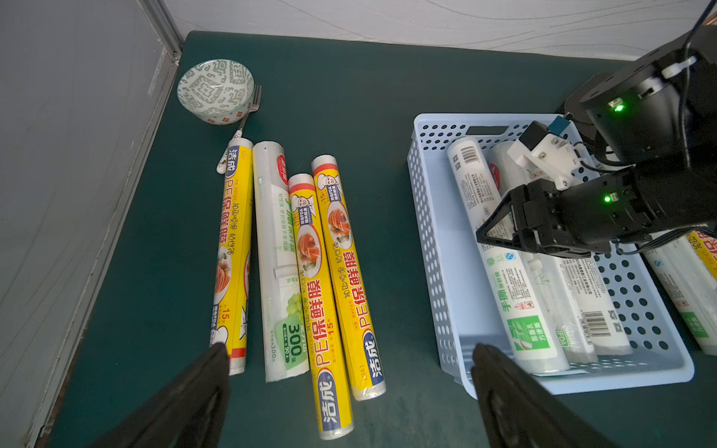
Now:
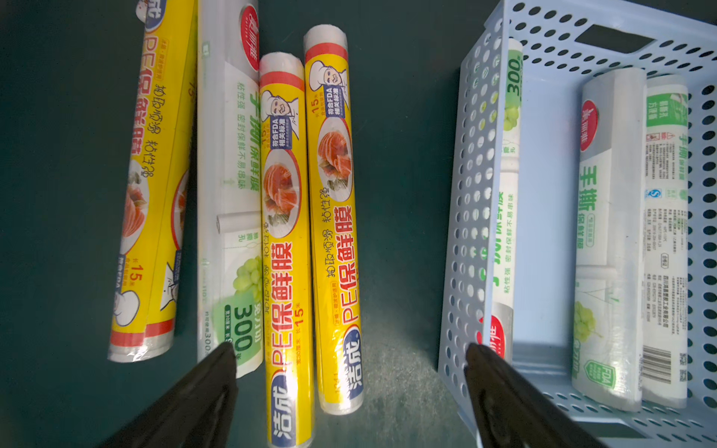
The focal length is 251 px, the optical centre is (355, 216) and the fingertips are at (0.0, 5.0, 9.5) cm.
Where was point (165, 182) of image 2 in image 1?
[240, 256]
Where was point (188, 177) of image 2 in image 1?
[250, 254]
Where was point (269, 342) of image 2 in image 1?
[312, 350]
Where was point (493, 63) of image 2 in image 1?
[418, 155]
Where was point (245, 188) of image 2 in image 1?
[287, 250]
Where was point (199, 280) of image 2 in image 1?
[264, 312]
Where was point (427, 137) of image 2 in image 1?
[396, 204]
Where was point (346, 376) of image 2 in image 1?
[368, 367]
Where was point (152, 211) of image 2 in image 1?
[234, 274]
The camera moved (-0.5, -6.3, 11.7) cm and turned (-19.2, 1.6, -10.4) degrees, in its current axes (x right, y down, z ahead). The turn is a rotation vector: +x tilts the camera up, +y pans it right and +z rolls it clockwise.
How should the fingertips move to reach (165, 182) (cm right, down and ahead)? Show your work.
Same point in image 1: (240, 256)
Lens distortion: small
With the camera's turn undone = (240, 256) rotated by (19.2, -1.6, 10.4) degrees = (232, 149)
Shift in x = 232 - 165 = 67 px
Pixels from centre = 232 - 355 = -123 px
Depth = (focal length * move right - pixels from centre * move ahead) / shift = (251 * (-0.5) - (-123) * 11.7) / 67 = (-125.5 - (-1439.1)) / 67 = 1313.6 / 67 = 19.6 cm
Right of the camera ~ -14.8 cm
Down from the camera ~ -2.5 cm
Offset = (right, down, depth) - fingertips = (-14.8, -2.5, 19.6) - (0.0, 5.0, 9.5) = (-14.8, -7.5, 10.1) cm
If I closed now, would that point be between the fingertips? no
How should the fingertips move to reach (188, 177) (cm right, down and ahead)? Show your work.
Same point in image 1: (250, 254)
Lens distortion: small
With the camera's turn undone = (250, 254) rotated by (19.2, -1.6, 10.4) degrees = (242, 148)
Shift in x = 242 - 188 = 54 px
Pixels from centre = 242 - 355 = -113 px
Depth = (focal length * move right - pixels from centre * move ahead) / shift = (251 * (-0.5) - (-113) * 11.7) / 54 = (-125.5 - (-1322.1)) / 54 = 1196.6 / 54 = 22.2 cm
Right of the camera ~ -14.8 cm
Down from the camera ~ -3.2 cm
Offset = (right, down, depth) - fingertips = (-14.8, -3.2, 22.2) - (0.0, 5.0, 9.5) = (-14.8, -8.2, 12.7) cm
If I closed now, would that point be between the fingertips? no
